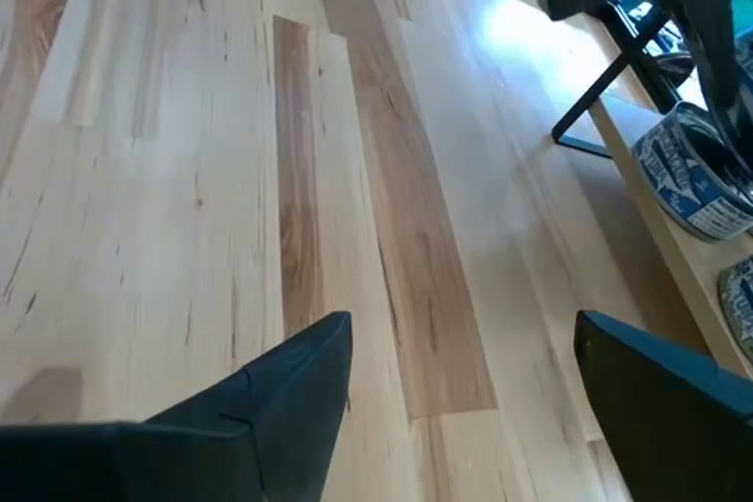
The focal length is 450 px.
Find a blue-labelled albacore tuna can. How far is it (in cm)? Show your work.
Location: (717, 207)
Endpoints: (653, 128), (747, 227)
Size in the image = sqrt((747 - 653)**2 + (227 - 128)**2) = 137 px
Physical size ~ 7.6 cm
Depth = focal length * physical size / size in the image = 450 * 7.6 / 137 = 25.0 cm
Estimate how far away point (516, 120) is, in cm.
32.7
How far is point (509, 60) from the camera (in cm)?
37.5
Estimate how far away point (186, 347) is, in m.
0.145
